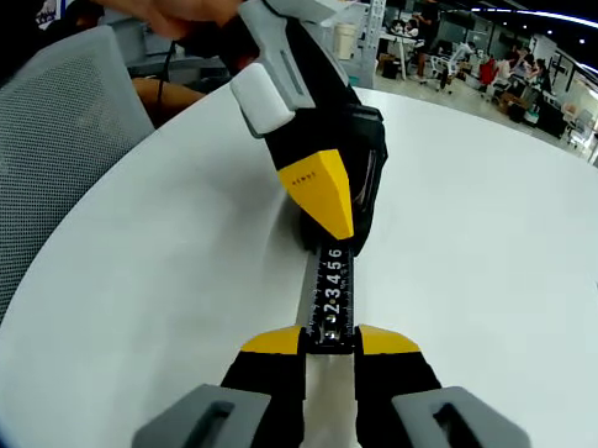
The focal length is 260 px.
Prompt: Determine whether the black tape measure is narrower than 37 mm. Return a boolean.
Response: true

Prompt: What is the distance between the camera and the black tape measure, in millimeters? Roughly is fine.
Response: 117 mm

